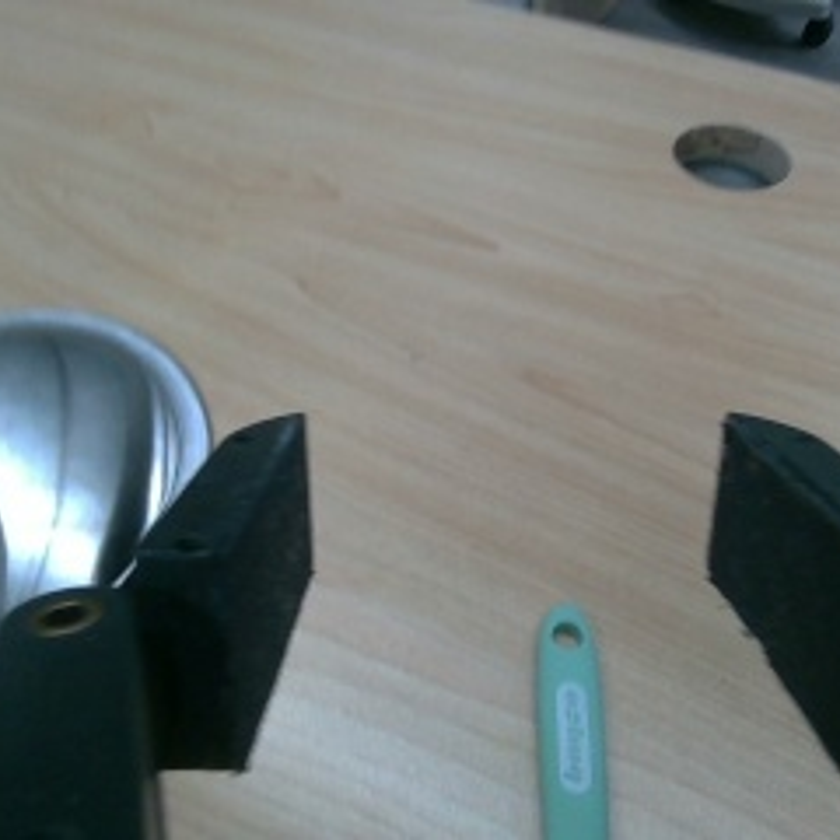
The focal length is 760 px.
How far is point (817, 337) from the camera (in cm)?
25.9
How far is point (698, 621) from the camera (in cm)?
19.6
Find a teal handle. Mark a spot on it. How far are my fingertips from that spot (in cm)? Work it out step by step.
Where the fingertips would meet: pixel (510, 463), depth ≈ 11.2 cm
Teal handle: pixel (572, 708), depth ≈ 17.6 cm
Ahead = object depth - fingertip depth = 17.6 - 11.2 = 6.4 cm
Right of the fingertips ≈ 2.0 cm
Down from the fingertips ≈ 6.1 cm
Distance = √(ahead² + right² + down²) = √(6.4² + 2.0² + 6.1²) = 9.1 cm
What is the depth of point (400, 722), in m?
0.18
